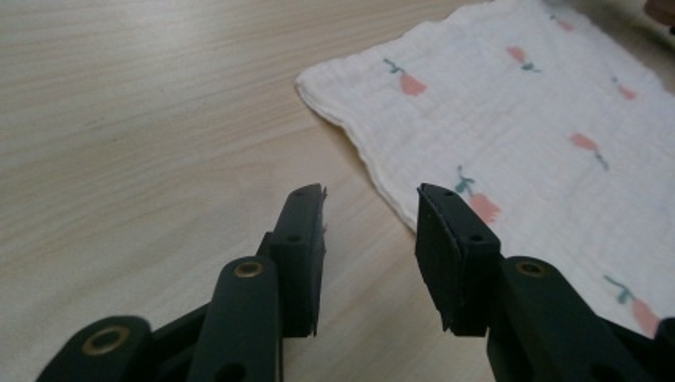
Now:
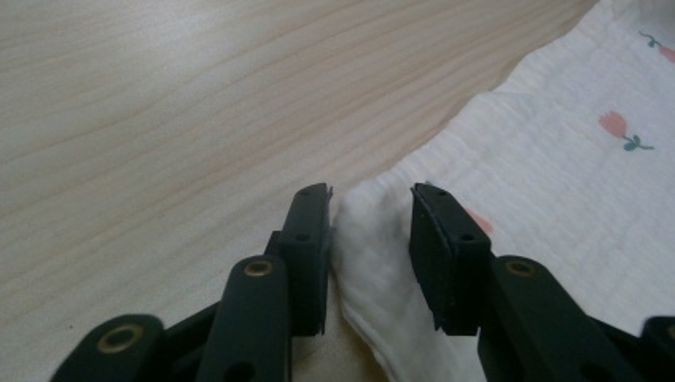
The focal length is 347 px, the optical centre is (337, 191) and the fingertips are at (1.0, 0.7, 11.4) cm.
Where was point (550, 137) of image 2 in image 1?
[471, 52]
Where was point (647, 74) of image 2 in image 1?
[545, 32]
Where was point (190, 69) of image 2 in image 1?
out of view
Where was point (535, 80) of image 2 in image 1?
[466, 20]
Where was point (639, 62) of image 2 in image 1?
[541, 25]
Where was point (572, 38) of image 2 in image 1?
[496, 4]
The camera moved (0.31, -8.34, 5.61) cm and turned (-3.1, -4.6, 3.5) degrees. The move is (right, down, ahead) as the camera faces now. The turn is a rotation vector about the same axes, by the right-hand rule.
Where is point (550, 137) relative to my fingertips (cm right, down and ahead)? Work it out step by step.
Match in image 1: (471, 52)
Lens distortion: small
Corrected for the turn = (471, 52) rotated by (3.1, 4.6, -3.5) degrees = (498, 15)
Disparity in y = 15 - 137 = -122 px
Pixels from centre = 15 - 191 = -176 px
Depth = (focal length * move down - pixels from centre * move ahead) / disparity = (347 * (-8.34) - (-176) * 5.61) / (-122) = (-2893.98 - (-987.36)) / (-122) = -1906.62 / (-122) = 15.6 cm
Right of the camera = (x - centre x) * depth / focal length = (550 - 337) * 15.6 / 347 = 9.6 cm
Down from the camera = (y - centre y) * depth / focal length = (137 - 191) * 15.6 / 347 = -2.4 cm
From the fingertips = (right, down, depth) - fingertips = (9.6, -2.4, 15.6) - (1.0, 0.7, 11.4) = (8.6, -3.1, 4.2) cm
If I closed now, would that point be between the fingertips? no
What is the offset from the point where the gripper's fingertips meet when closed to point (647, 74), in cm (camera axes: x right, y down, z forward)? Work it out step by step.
Match in image 1: (545, 32)
Lens distortion: small
Corrected for the turn = (545, 32) rotated by (3.1, 4.6, -3.5) degrees = (580, -15)
Disparity in y = -15 - 74 = -89 px
Pixels from centre = -15 - 191 = -206 px
Depth = (focal length * move down - pixels from centre * move ahead) / disparity = (347 * (-8.34) - (-206) * 5.61) / (-89) = (-2893.98 - (-1155.66)) / (-89) = -1738.32 / (-89) = 19.5 cm
Right of the camera: about 17.6 cm
Down from the camera: about -6.6 cm
From the fingertips = (right, down, depth) - fingertips = (17.6, -6.6, 19.5) - (1.0, 0.7, 11.4) = (16.6, -7.3, 8.1) cm
If I closed now, would that point be between the fingertips? no
